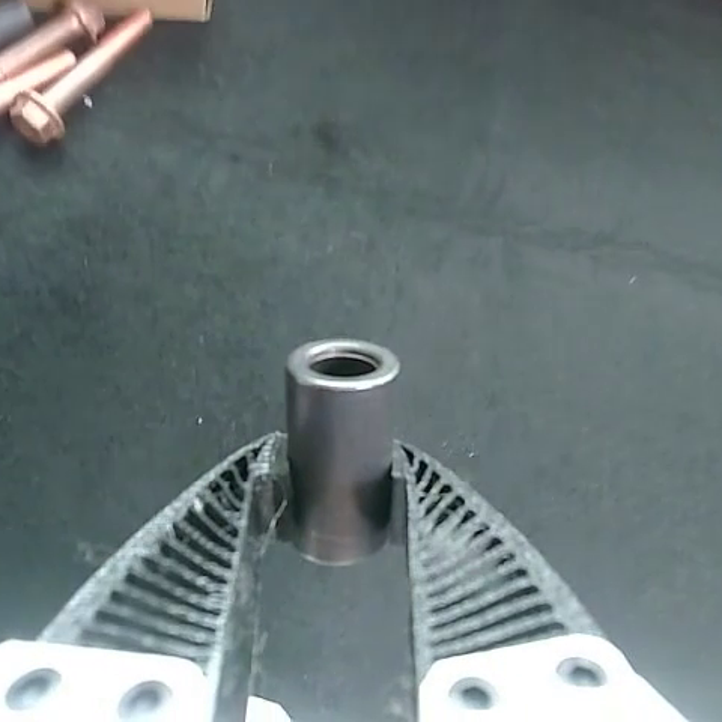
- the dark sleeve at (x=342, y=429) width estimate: 2 cm
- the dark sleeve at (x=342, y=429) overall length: 4 cm
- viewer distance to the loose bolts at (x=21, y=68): 27 cm
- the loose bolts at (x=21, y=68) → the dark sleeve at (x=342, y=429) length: 23 cm
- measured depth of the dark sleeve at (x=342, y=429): 12 cm
